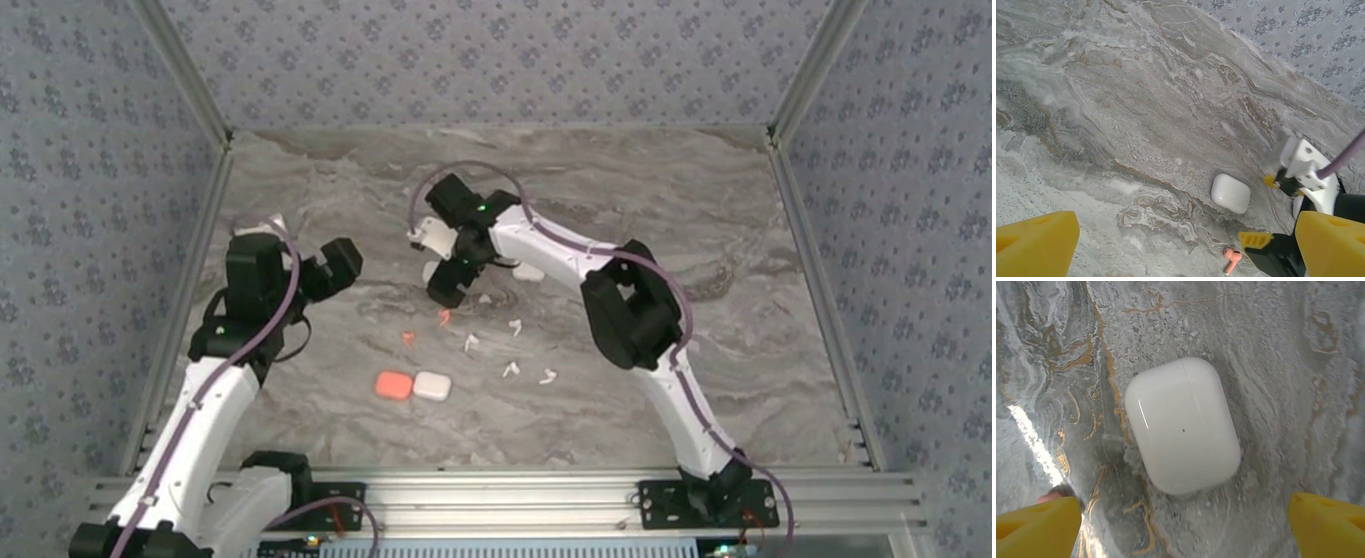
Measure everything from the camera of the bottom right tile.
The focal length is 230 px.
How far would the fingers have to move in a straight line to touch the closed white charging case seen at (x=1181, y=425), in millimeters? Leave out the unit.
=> 33
